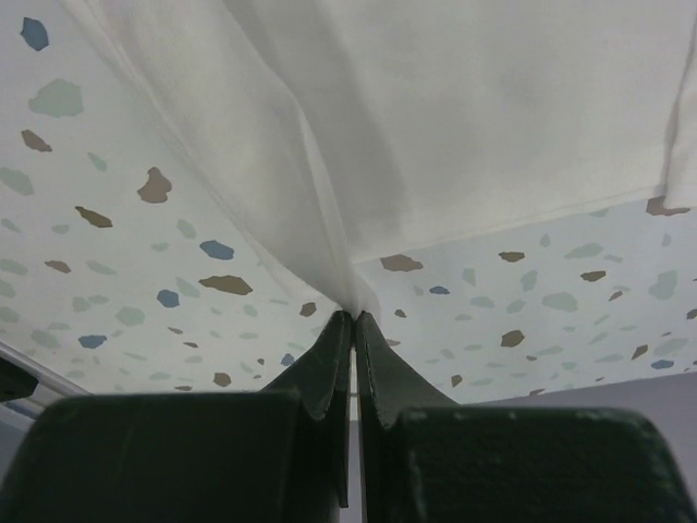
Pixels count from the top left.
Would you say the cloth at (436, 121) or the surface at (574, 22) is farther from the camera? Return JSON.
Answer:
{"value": "cloth at (436, 121)"}
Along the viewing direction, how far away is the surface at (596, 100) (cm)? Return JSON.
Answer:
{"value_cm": 14.9}
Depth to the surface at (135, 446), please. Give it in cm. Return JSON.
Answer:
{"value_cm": 3.1}
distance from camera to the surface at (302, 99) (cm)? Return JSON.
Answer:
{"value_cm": 14.8}
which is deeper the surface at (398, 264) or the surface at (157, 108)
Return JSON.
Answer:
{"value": "surface at (398, 264)"}
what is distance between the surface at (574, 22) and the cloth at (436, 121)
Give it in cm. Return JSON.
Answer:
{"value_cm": 5.1}
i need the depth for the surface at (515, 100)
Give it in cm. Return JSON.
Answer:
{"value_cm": 14.9}
